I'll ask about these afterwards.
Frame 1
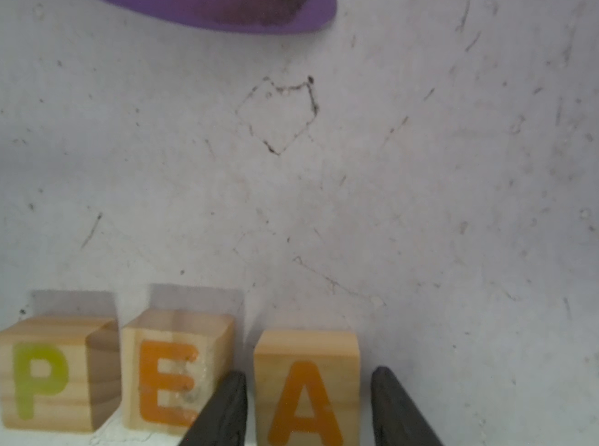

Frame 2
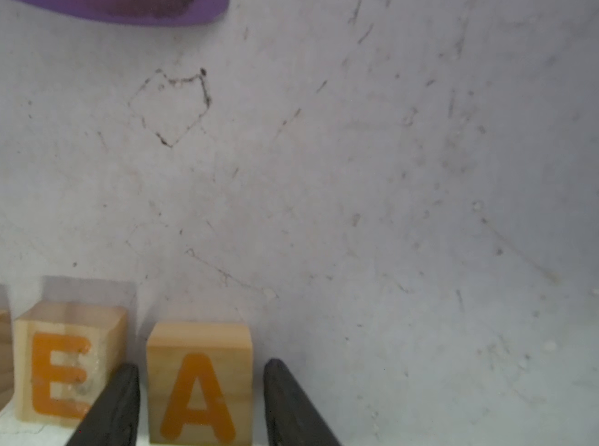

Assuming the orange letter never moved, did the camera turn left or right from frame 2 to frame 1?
Left.
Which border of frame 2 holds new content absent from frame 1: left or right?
Right.
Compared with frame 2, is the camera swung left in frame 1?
Yes.
